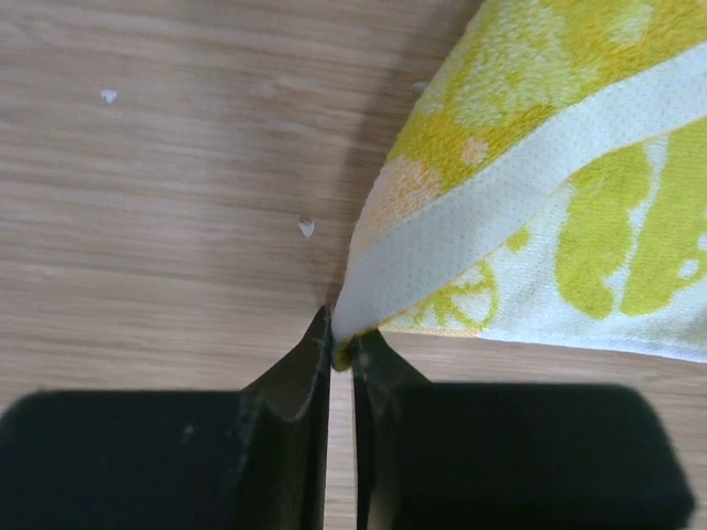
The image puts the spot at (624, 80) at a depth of 11.1 cm.
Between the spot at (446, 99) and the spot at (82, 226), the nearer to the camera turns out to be the spot at (446, 99).
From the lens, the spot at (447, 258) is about 12.2 cm away.
